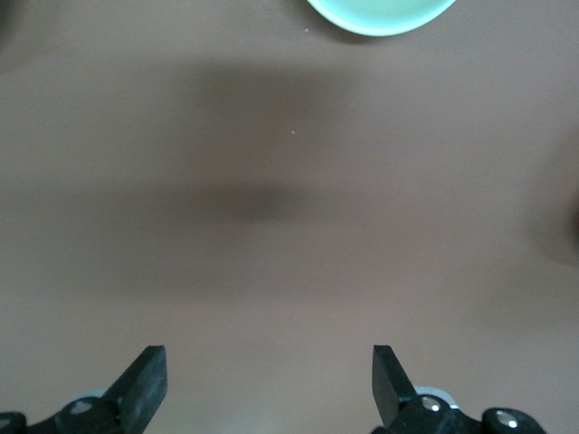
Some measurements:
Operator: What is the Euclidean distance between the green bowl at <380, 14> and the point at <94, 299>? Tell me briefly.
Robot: Roughly 391 millimetres in a straight line.
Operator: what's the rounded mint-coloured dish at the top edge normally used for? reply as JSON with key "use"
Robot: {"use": "holding or serving food"}
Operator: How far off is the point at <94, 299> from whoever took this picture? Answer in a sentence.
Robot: The camera is 385 millimetres from the point at <94, 299>.
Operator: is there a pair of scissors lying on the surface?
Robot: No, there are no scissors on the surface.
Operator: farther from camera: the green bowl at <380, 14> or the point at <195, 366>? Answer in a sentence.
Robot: The point at <195, 366>, it's more distant.
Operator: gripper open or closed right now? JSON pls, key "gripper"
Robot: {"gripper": "open"}
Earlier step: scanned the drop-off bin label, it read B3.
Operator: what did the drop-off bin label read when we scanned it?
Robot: The drop-off bin label read B3.
